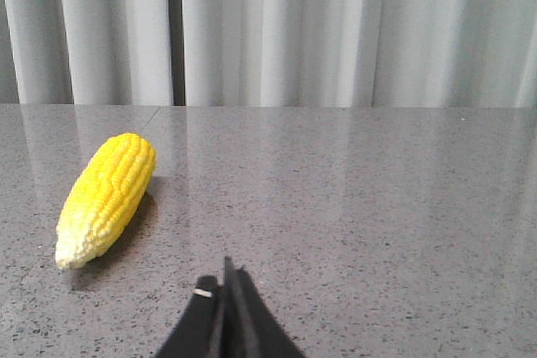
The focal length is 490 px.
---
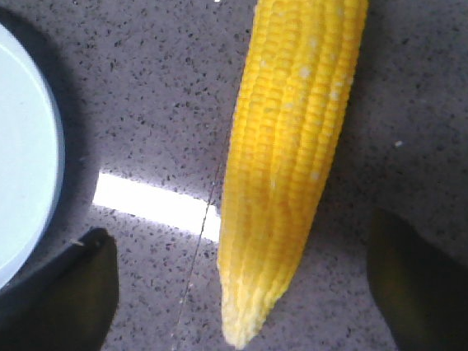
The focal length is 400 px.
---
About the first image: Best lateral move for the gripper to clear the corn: right.
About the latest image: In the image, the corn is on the right.
